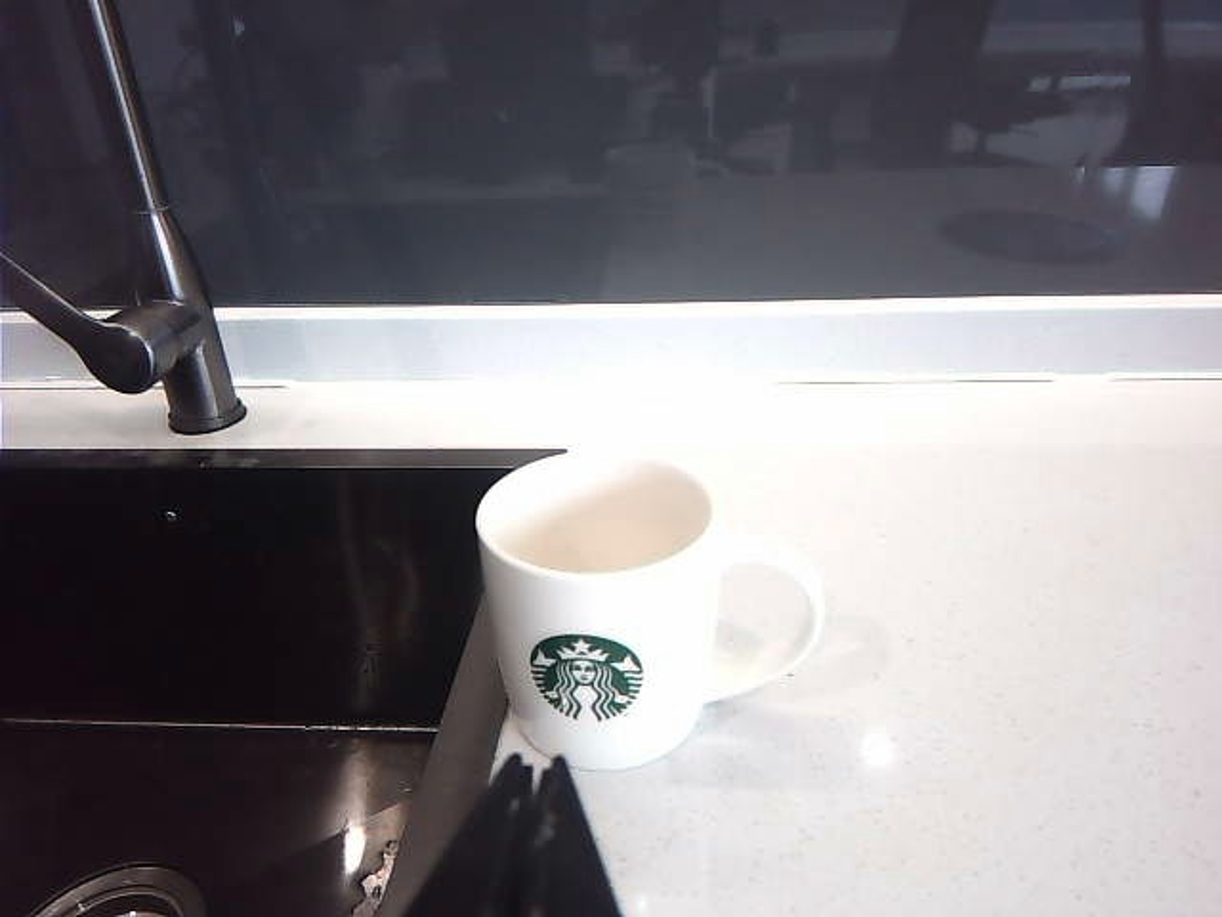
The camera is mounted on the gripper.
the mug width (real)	11.1 cm
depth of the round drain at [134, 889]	50.1 cm
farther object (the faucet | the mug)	The faucet
